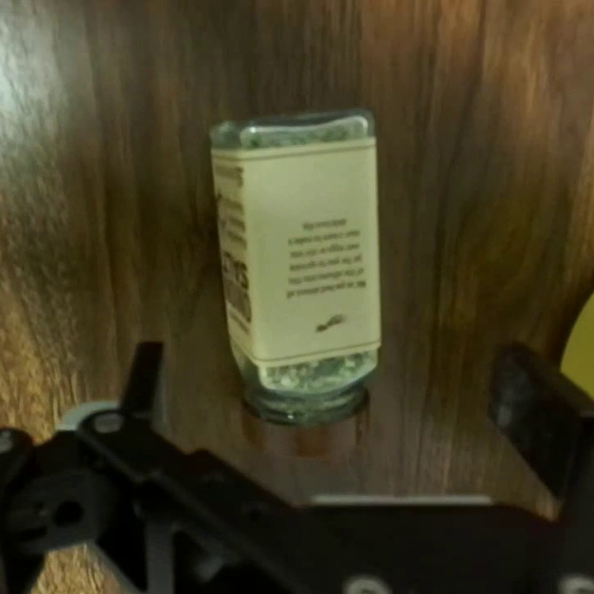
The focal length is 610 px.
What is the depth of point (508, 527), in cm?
9.0
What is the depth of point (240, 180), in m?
0.17
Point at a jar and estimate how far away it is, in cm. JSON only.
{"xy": [294, 162], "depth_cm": 16.8}
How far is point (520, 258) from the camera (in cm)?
24.6
